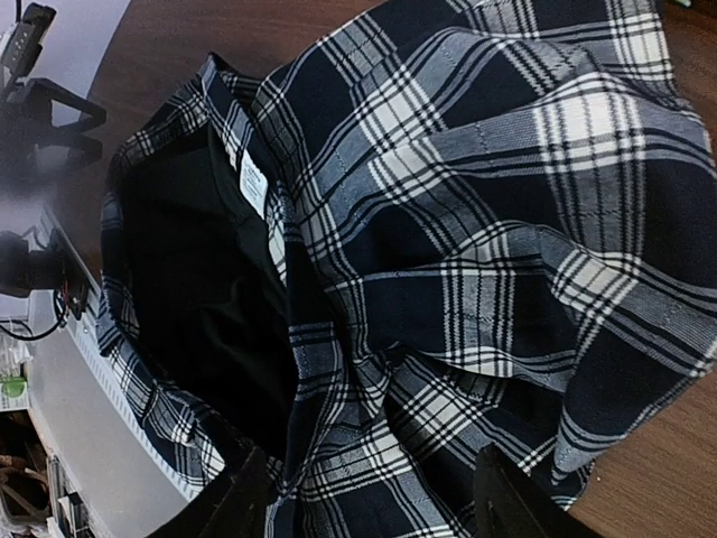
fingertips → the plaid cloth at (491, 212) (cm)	14
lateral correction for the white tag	left
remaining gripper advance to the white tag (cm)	16
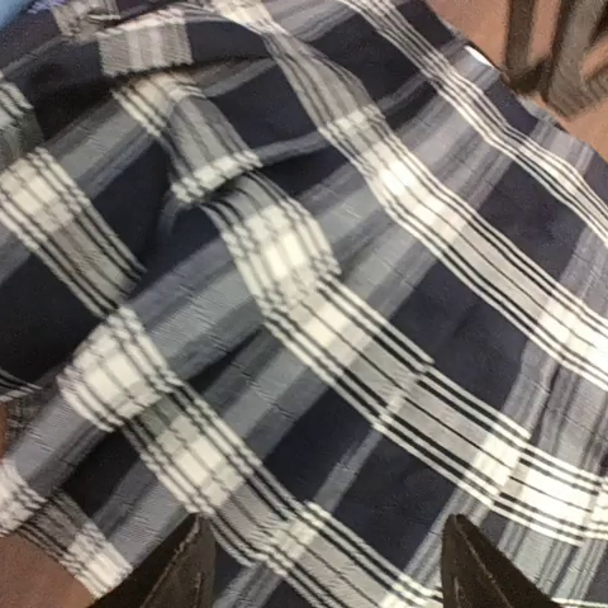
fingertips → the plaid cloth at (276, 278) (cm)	10
